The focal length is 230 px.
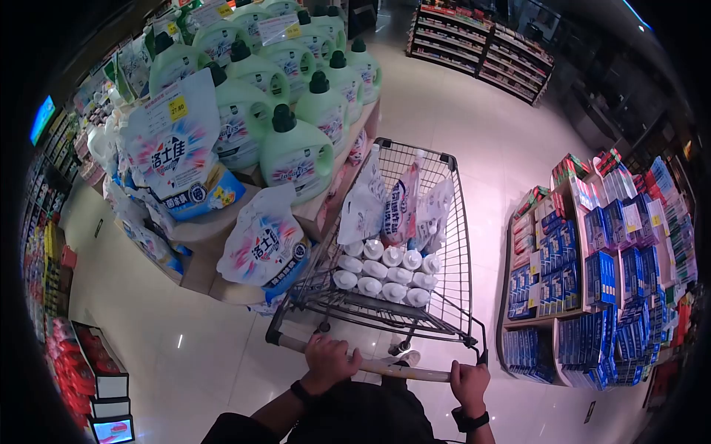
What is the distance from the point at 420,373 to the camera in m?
0.400

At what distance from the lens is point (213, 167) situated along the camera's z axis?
0.459 metres

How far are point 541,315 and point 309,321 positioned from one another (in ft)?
4.669

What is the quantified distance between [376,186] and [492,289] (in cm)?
129.3

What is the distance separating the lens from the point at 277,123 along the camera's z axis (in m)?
0.488

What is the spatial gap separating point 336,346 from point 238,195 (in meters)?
0.465

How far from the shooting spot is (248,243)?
0.619m

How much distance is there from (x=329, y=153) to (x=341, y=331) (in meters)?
1.162

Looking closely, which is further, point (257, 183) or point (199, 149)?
point (257, 183)

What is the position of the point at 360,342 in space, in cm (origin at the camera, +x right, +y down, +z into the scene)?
(-4.0, 72.9, 135.8)

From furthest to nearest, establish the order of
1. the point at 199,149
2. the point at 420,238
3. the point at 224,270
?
the point at 420,238 → the point at 224,270 → the point at 199,149

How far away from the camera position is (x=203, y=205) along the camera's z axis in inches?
19.12

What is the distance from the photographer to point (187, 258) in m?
0.621

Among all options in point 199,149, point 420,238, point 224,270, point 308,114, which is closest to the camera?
point 199,149

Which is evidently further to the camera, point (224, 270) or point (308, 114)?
point (308, 114)

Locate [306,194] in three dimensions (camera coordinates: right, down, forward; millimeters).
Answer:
(-198, -121, 720)

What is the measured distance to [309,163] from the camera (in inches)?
23.76

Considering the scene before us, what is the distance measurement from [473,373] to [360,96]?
3.374 feet

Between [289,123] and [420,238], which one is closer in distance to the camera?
[289,123]

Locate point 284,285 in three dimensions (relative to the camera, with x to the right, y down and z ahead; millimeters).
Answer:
(-297, 197, 766)

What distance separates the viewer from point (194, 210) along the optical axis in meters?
0.484

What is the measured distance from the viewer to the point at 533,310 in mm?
1022

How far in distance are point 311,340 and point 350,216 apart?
0.384 meters
